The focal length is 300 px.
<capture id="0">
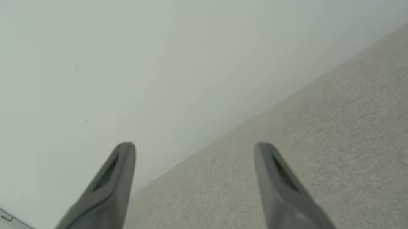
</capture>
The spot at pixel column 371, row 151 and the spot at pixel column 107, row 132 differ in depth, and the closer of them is the spot at pixel column 371, row 151.
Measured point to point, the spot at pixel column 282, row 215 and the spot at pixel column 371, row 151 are 21 cm apart.
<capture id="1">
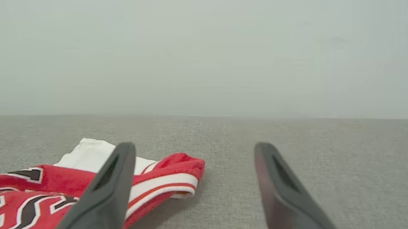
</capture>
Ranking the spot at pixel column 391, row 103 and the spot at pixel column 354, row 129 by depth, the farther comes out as the spot at pixel column 391, row 103.
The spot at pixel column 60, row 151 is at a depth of 36 cm.
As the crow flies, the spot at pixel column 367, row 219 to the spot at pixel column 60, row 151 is 34 cm.
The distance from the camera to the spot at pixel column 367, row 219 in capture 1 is 25 cm.
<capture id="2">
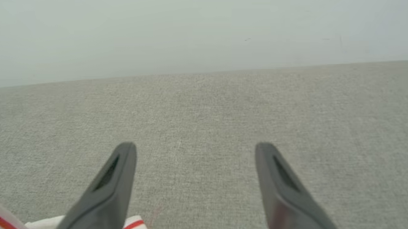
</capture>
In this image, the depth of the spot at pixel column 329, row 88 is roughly 35 cm.
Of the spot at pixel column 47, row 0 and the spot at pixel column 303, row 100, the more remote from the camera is the spot at pixel column 47, row 0.
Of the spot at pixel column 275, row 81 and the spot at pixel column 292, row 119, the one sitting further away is the spot at pixel column 275, row 81.
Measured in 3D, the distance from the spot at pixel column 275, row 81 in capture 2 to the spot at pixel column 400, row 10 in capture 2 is 31 cm.
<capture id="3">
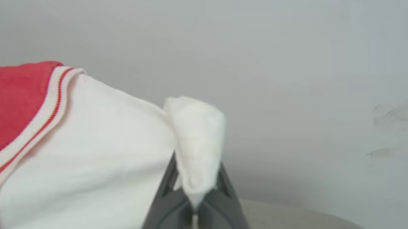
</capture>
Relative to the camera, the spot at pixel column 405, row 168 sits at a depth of 57 cm.
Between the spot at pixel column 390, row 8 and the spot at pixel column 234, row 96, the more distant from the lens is the spot at pixel column 234, row 96.
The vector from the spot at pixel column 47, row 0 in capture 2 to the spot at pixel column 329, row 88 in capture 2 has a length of 52 cm.
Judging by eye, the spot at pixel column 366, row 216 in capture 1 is 25 cm from the camera.
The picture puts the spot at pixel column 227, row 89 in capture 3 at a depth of 47 cm.
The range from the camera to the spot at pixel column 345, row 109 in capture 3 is 49 cm.
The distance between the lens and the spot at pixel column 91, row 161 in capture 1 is 33 cm.
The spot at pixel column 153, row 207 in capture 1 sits 24 cm from the camera.
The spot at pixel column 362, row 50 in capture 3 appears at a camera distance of 42 cm.
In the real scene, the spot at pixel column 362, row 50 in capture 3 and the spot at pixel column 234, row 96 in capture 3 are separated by 19 cm, point to point.
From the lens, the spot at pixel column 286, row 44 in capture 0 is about 56 cm away.
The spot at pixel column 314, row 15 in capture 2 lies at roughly 53 cm from the camera.
